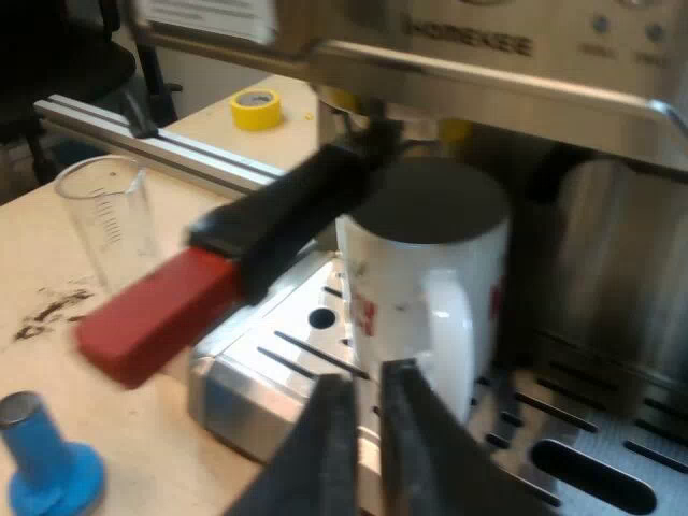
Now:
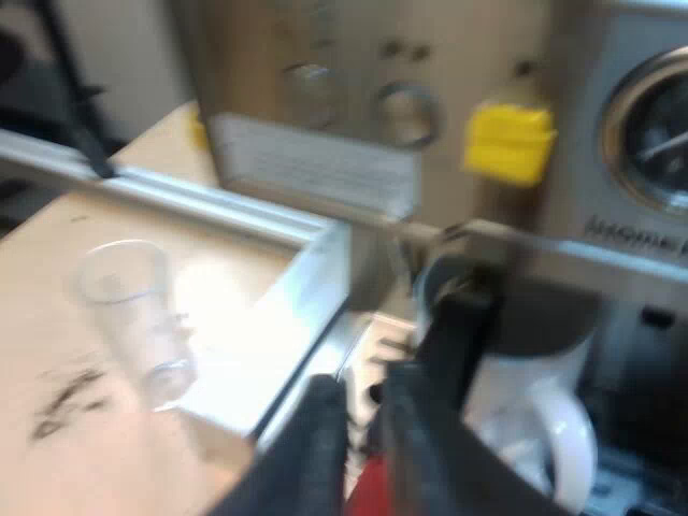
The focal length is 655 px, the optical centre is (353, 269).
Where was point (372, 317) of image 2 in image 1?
[333, 256]
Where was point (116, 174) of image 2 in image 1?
[151, 136]
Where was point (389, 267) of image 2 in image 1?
hidden
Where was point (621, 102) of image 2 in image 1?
out of view
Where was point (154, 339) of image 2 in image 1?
[127, 248]
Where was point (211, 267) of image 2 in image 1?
hidden
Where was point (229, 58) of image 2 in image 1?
out of view
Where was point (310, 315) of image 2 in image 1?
hidden
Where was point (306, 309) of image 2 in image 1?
hidden
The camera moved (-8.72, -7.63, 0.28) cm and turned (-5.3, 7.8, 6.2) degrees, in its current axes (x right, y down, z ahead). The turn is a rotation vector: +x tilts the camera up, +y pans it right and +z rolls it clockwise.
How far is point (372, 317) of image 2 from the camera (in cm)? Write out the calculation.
In image 1: (333, 256)
Lens distortion: small
Without the rotation = (333, 256) rotated by (5.3, -7.8, -6.2) degrees = (238, 202)
Parallax in x = 238 - 372 = -134 px
Pixels from centre = 238 - 353 = -115 px
Depth = (focal length * move right - pixels from centre * move ahead) / parallax = (655 * (-8.72) - (-115) * 0.28) / (-134) = (-5711.6 - (-32.2)) / (-134) = -5679.4 / (-134) = 42.4 cm
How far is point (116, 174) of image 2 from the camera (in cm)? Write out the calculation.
In image 1: (151, 136)
Lens distortion: small
Without the rotation = (151, 136) rotated by (5.3, -7.8, -6.2) degrees = (24, 92)
Parallax in x = 24 - 116 = -92 px
Pixels from centre = 24 - 353 = -329 px
Depth = (focal length * move right - pixels from centre * move ahead) / parallax = (655 * (-8.72) - (-329) * 0.28) / (-92) = (-5711.6 - (-92.12)) / (-92) = -5619.48 / (-92) = 61.1 cm
